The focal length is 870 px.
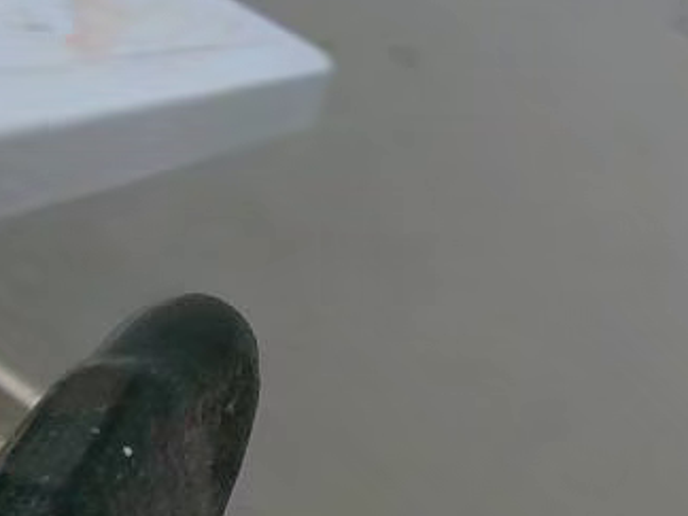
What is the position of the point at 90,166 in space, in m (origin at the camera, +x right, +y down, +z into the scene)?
(-0.108, -0.039, 0.393)

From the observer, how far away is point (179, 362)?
83 mm

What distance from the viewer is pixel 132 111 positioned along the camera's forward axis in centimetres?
39.8

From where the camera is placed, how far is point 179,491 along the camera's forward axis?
0.079 m

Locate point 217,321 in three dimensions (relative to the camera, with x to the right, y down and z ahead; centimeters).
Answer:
(-1.3, 0.7, 9.7)

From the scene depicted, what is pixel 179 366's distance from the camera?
0.269 ft

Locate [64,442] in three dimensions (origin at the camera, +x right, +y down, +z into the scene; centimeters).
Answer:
(-2.1, 1.4, 6.9)

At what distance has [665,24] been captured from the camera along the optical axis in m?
0.630

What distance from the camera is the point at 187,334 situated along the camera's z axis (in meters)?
0.091

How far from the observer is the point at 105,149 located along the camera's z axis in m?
0.395

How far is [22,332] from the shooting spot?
1011 millimetres

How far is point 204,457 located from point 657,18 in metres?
0.633

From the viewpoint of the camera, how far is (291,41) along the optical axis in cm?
55.2
